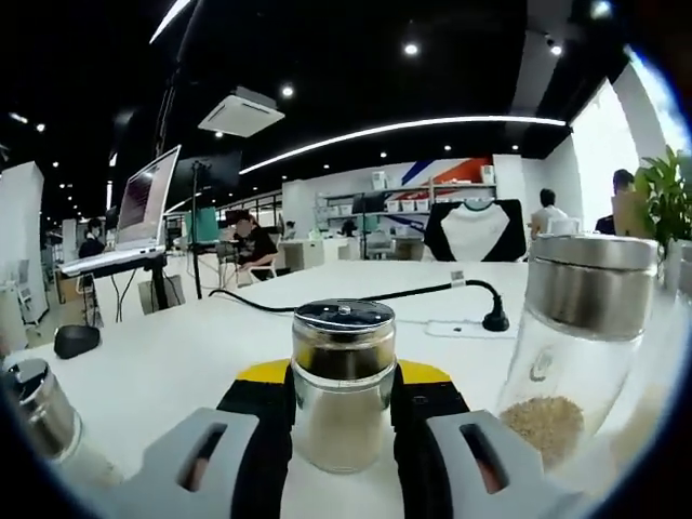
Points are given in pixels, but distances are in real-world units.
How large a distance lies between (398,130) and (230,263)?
3.92 m

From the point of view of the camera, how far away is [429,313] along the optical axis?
31.3 cm

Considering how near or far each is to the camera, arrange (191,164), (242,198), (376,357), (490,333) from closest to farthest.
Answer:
(376,357) → (490,333) → (191,164) → (242,198)

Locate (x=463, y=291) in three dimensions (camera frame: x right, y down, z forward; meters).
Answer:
(0.232, 0.062, 0.400)

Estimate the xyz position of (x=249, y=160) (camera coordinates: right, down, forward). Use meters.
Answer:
(-2.156, -2.259, 4.568)

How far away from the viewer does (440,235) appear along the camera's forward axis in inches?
36.82

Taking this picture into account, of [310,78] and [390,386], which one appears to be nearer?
[390,386]

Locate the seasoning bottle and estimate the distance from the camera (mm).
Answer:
[343,384], 78 mm

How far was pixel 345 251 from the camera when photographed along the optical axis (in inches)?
150.47

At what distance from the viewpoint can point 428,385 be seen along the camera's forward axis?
0.08m

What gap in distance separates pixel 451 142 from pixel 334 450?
5.37m

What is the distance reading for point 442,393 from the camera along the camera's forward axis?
7.0cm

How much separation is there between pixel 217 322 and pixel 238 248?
2.02 metres

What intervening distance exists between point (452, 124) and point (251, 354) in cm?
472.1

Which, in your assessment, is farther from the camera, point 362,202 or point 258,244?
point 362,202

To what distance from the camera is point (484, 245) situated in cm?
78.4

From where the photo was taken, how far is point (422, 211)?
4.55 metres

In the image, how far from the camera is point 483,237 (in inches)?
31.27
